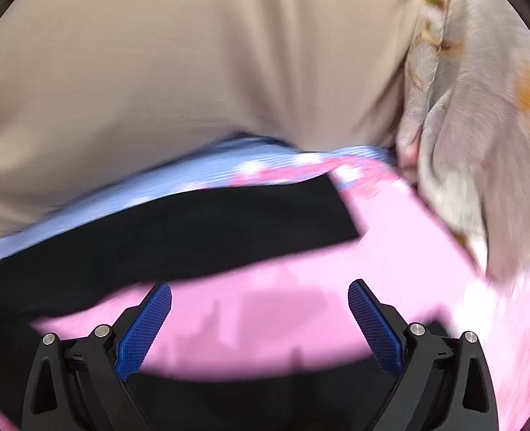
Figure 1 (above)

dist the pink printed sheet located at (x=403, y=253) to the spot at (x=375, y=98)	26.7 centimeters
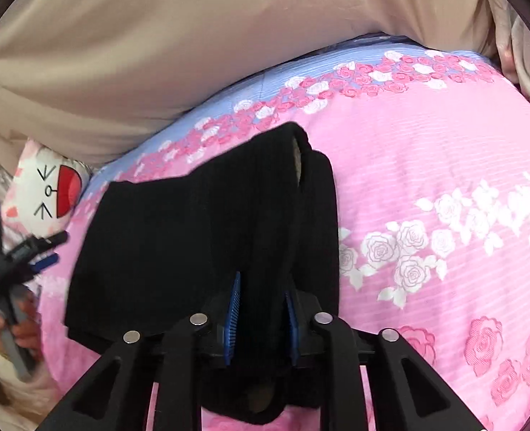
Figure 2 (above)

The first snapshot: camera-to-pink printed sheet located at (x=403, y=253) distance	20.4 centimeters
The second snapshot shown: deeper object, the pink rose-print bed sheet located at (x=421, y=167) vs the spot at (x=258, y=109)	the spot at (x=258, y=109)
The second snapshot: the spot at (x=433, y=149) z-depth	14.9 centimeters
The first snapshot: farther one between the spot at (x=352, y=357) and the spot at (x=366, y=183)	the spot at (x=366, y=183)
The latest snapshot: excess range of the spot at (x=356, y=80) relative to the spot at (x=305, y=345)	19.0 centimeters
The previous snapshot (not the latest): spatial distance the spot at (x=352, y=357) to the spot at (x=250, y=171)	28.3 centimeters
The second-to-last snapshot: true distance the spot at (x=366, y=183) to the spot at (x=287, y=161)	13.0 centimeters
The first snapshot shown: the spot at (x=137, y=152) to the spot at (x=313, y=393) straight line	39.5 centimeters
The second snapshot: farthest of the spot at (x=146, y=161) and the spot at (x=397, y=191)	the spot at (x=146, y=161)
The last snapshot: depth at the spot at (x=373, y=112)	21.0 centimeters
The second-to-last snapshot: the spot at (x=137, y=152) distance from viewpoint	31.4 centimeters
